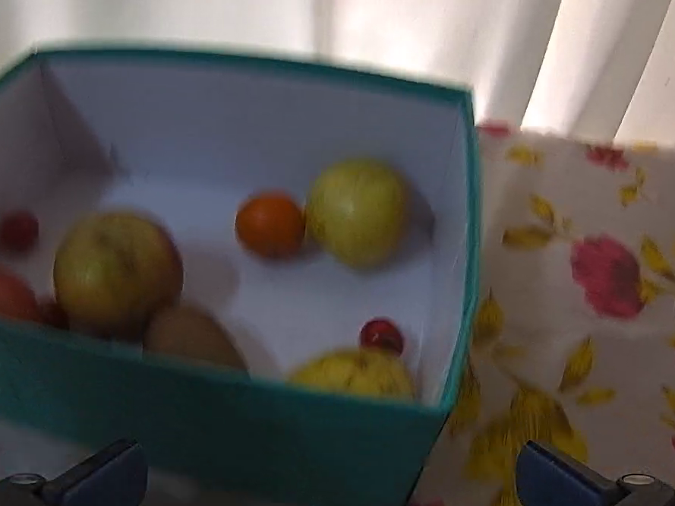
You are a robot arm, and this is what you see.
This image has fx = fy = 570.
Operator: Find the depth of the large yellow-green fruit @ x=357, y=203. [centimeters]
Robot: 30.8 centimeters
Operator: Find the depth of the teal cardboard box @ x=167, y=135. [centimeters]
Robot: 35.4 centimeters
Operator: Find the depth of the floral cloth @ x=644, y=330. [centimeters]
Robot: 32.8 centimeters
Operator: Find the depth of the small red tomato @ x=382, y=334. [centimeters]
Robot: 29.1 centimeters
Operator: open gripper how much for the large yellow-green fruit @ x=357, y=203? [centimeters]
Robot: 5.9 centimeters
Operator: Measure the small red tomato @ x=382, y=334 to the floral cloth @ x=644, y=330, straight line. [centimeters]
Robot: 18.2 centimeters
